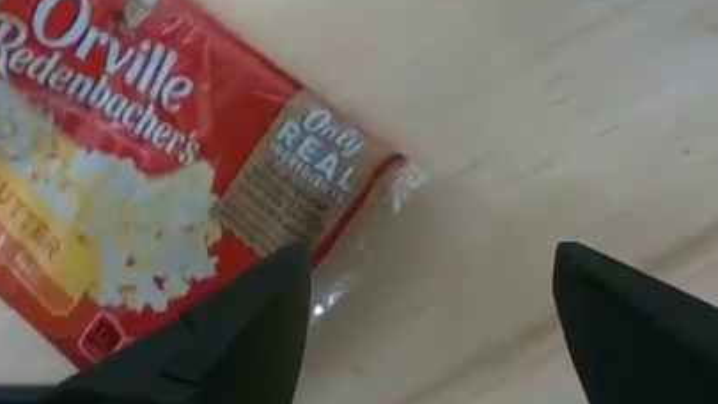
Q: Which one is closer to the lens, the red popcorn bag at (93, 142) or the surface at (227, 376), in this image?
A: It's the surface at (227, 376).
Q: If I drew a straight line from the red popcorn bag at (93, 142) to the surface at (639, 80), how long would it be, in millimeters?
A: About 143 mm.
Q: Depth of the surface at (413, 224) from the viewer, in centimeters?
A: The depth is 15.4 cm.
